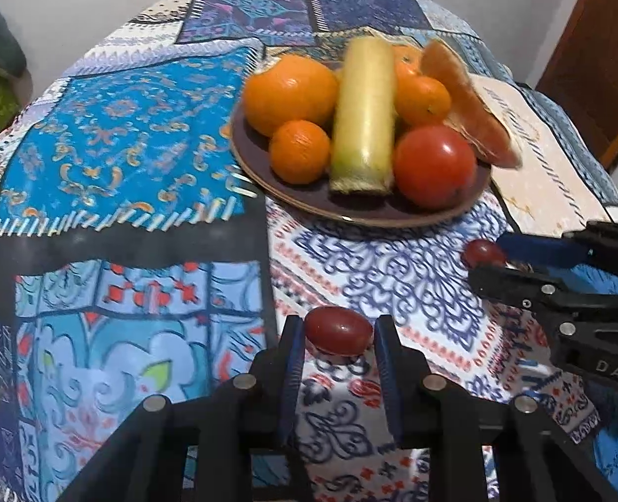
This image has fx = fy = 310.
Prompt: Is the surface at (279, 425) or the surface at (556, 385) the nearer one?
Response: The surface at (279, 425).

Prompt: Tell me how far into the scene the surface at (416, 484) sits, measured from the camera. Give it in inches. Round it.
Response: About 4 in.

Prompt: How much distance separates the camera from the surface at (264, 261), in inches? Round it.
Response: About 6 in.

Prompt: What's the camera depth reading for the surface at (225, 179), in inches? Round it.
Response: About 7 in.

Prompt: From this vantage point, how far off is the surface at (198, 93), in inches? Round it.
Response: About 9 in.

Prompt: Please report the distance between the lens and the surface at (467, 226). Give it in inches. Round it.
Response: About 7 in.

